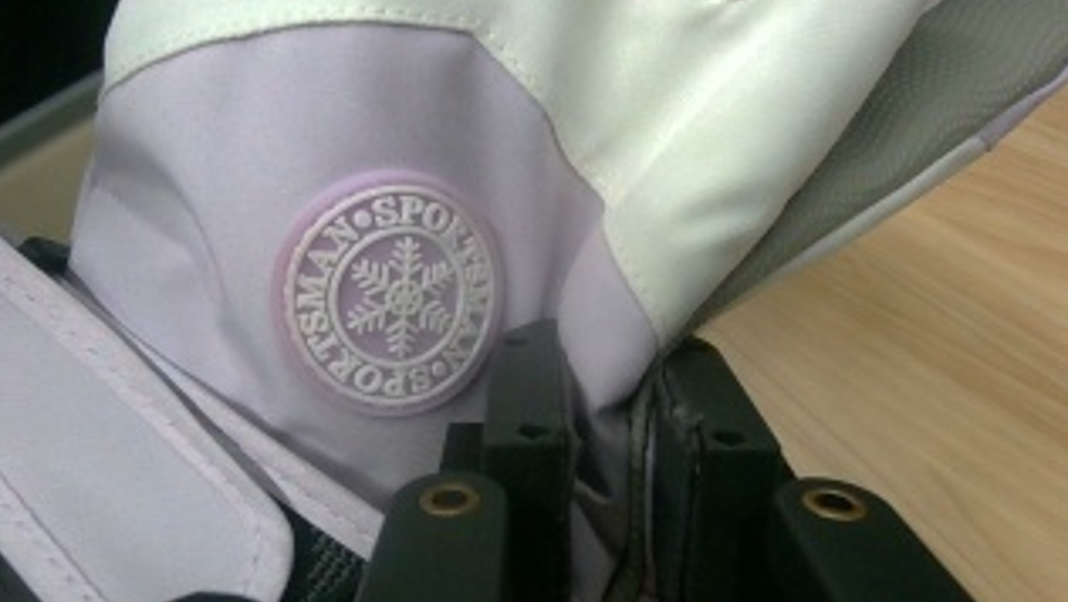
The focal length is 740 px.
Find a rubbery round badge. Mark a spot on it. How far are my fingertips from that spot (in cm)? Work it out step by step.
Where the fingertips would meet: pixel (584, 397), depth ~ 11.2 cm
Rubbery round badge: pixel (390, 306), depth ~ 8.9 cm
Forward = object depth - fingertip depth = 8.9 - 11.2 = -2.3 cm
Right of the fingertips ~ -2.5 cm
Down from the fingertips ~ -1.2 cm
Total distance = sqrt(forward**2 + right**2 + down**2) = sqrt((-2.3)**2 + (-2.5)**2 + (-1.2)**2) = 3.6 cm
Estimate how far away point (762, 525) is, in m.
0.076
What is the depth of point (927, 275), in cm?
29.7
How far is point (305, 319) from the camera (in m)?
0.086
